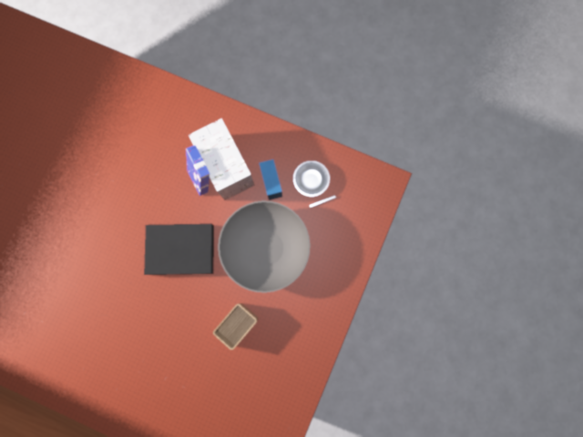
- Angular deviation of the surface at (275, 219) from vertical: 49°
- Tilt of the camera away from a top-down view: 8°
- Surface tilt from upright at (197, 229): 90°
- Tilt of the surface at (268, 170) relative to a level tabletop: 0°
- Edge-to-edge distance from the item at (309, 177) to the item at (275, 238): 6 cm
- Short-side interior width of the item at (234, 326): 5 cm
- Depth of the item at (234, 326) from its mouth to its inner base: 5 cm
